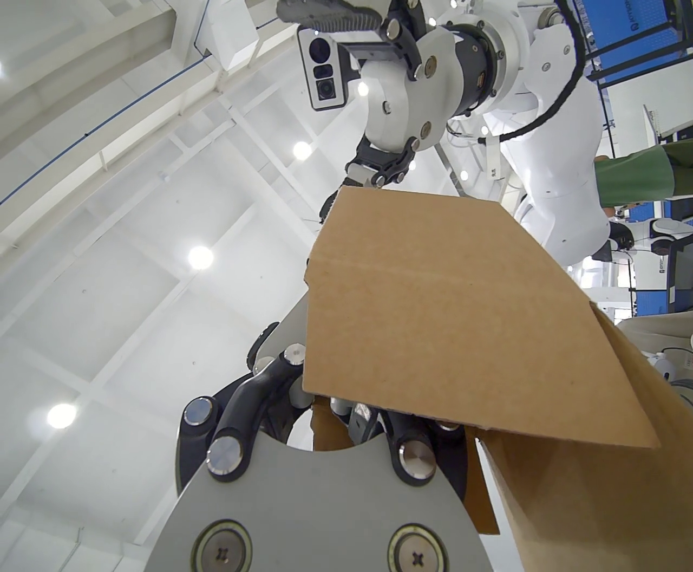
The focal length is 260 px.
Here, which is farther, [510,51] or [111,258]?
[111,258]

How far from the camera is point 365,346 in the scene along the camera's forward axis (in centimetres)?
5.9

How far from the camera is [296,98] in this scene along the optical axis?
130.11 inches

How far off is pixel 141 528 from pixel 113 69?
213.78 inches

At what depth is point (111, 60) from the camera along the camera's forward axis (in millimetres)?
2505

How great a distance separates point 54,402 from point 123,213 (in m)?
2.168

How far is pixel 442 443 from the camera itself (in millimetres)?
63

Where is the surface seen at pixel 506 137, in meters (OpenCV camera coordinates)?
(0.141, -0.110, 0.194)

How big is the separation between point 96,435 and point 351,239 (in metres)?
4.151

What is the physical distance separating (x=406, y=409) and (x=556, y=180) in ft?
1.063

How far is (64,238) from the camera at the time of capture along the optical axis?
2.594 m

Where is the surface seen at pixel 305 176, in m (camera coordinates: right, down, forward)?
(-0.327, -1.311, 3.399)

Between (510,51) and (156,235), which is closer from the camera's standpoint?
(510,51)

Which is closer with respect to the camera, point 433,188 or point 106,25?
point 106,25

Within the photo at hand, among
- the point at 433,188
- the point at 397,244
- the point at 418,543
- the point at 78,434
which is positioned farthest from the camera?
the point at 433,188

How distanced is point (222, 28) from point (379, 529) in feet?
12.061

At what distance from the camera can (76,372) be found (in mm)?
2700

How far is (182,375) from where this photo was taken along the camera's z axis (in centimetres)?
308.8

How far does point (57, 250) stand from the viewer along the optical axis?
257.5 centimetres

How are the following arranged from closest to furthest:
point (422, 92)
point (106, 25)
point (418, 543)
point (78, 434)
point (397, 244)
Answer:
point (418, 543)
point (397, 244)
point (422, 92)
point (106, 25)
point (78, 434)

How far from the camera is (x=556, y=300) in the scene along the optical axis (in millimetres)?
62

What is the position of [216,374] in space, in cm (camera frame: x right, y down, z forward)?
(-140.8, 120.6, 324.1)

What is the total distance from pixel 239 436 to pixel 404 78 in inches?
6.96
